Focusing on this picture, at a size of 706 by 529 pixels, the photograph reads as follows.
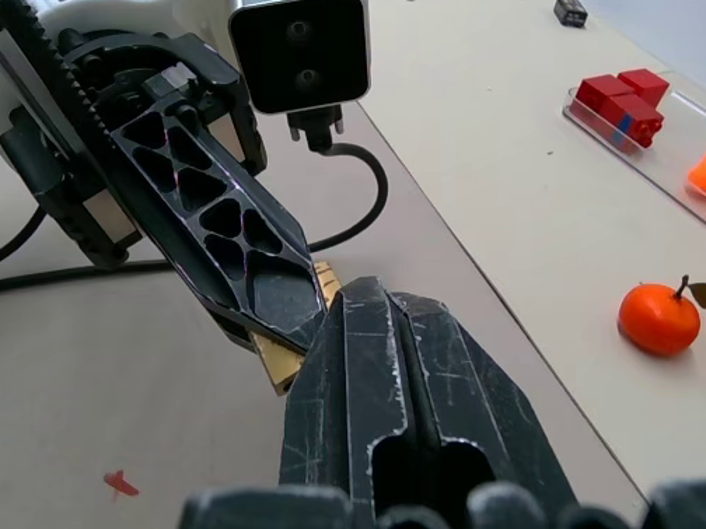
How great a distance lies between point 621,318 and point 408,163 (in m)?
0.18

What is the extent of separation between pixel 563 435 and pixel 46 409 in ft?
0.79

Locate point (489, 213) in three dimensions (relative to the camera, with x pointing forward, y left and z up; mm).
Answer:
(385, -95, 35)

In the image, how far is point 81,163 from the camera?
0.13 metres

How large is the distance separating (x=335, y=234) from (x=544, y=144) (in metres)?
0.22

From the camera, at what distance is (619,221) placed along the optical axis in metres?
0.40

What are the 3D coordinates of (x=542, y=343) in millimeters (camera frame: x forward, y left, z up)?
(310, -106, -44)

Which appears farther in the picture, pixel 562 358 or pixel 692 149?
pixel 692 149

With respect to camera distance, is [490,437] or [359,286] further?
[359,286]

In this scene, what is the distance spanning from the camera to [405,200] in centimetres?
38.3

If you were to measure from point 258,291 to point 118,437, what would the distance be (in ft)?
0.54

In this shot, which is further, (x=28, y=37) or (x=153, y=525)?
(x=153, y=525)

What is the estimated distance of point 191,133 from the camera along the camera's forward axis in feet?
0.43

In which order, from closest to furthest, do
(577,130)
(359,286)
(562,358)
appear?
(359,286)
(562,358)
(577,130)

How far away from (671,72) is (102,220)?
65.4cm

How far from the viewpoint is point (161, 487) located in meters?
0.22

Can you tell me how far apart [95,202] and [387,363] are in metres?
0.10

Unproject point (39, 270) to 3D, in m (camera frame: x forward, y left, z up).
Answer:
(0.290, 0.166, -0.003)

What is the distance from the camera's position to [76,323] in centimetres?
27.2

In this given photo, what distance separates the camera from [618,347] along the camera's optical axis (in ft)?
1.03

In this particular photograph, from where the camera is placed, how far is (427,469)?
62 mm

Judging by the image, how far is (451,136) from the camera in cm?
45.0

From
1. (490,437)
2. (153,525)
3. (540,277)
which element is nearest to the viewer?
(490,437)
